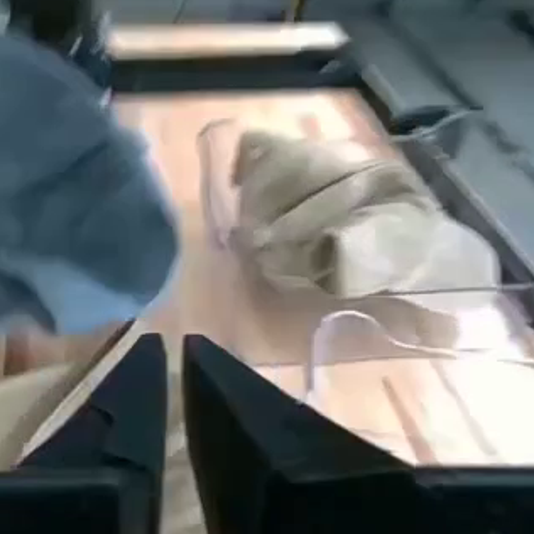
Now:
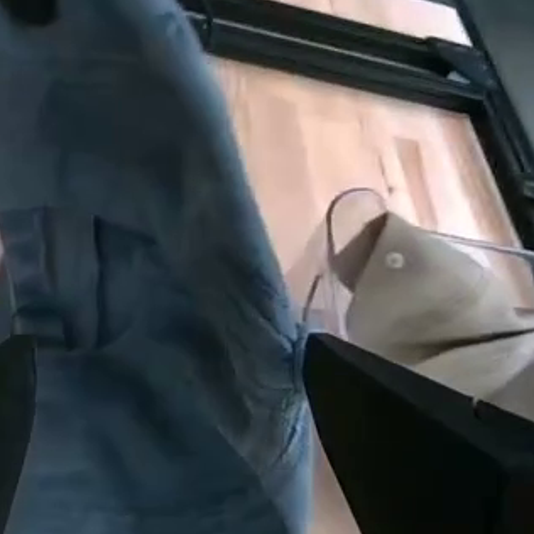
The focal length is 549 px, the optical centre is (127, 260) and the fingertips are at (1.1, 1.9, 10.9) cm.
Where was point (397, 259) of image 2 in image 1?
[257, 152]
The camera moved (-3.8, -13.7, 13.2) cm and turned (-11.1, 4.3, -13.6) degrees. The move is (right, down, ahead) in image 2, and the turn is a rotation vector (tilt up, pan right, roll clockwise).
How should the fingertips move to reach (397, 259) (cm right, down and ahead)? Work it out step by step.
In image 1: (257, 152)
Lens distortion: small
Without the rotation = (257, 152) rotated by (11.1, -4.3, 13.6) degrees = (255, 70)
Parallax in y = 70 - 259 = -189 px
Pixels from centre = 70 - 260 = -190 px
Depth = (focal length * move down - pixels from centre * move ahead) / parallax = (549 * (-13.7) - (-190) * 13.2) / (-189) = (-7521.3 - (-2508)) / (-189) = -5013.3 / (-189) = 26.5 cm
Right of the camera = (x - centre x) * depth / focal length = (397 - 127) * 26.5 / 549 = 13.0 cm
Down from the camera = (y - centre y) * depth / focal length = (259 - 260) * 26.5 / 549 = 0.0 cm
Offset = (right, down, depth) - fingertips = (13.0, 0.0, 26.5) - (1.1, 1.9, 10.9) = (11.9, -1.9, 15.6) cm
Between the fingers? no
